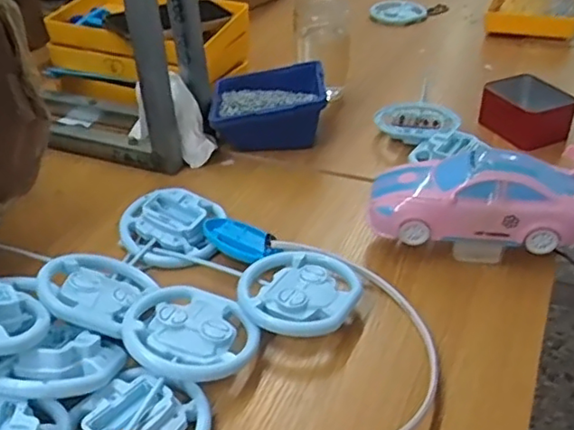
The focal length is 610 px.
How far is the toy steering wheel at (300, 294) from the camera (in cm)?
52.9
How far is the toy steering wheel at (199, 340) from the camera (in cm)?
48.5
